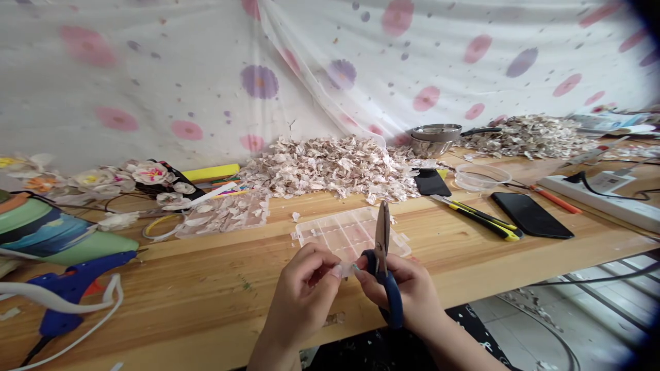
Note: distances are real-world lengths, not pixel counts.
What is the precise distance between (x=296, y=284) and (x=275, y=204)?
0.305m

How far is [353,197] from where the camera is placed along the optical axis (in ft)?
1.449

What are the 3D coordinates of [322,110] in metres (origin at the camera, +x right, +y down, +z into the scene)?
(-0.031, -0.322, 0.515)

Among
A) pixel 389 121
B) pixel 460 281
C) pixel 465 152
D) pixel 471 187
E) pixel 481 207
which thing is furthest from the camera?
pixel 465 152

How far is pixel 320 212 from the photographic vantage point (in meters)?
0.399

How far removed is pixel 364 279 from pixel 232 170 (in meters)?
0.577

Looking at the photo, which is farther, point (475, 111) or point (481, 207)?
point (475, 111)

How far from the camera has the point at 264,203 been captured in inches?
16.72

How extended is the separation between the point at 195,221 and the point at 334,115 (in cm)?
55.2

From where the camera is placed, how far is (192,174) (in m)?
0.564

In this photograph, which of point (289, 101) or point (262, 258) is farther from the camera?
point (289, 101)

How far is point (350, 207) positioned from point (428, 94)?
22.67 inches

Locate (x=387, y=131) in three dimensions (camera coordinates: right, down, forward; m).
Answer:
(0.209, -0.276, 0.613)

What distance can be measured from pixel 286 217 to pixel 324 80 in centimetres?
48.8

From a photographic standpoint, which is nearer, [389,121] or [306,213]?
[306,213]

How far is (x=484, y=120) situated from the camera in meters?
0.685

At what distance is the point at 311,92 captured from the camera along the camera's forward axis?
0.467m

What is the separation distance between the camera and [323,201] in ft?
1.425

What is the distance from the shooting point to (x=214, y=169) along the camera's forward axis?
0.563 m

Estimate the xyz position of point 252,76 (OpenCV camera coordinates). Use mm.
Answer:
(-203, -375, 412)

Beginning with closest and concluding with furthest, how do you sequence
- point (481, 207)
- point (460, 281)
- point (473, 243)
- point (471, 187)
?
point (460, 281) < point (473, 243) < point (481, 207) < point (471, 187)

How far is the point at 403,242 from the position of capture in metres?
0.302

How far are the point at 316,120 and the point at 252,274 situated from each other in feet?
1.867
